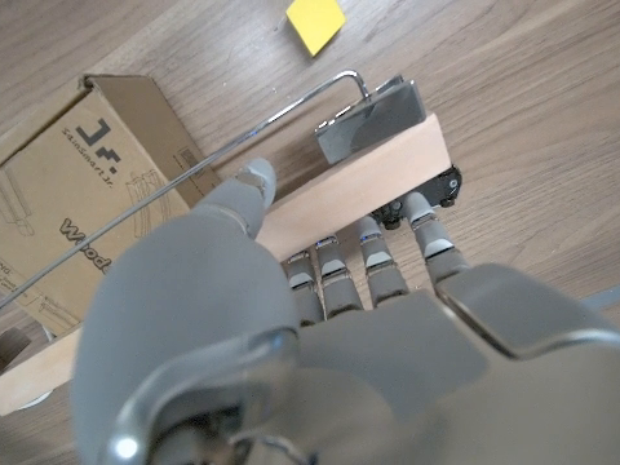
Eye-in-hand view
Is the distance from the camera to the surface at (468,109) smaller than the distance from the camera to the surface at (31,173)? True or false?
false
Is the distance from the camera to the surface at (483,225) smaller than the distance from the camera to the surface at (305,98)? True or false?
false
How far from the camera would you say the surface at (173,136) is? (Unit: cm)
18.5 centimeters
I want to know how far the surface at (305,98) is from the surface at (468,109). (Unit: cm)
11.6 centimeters
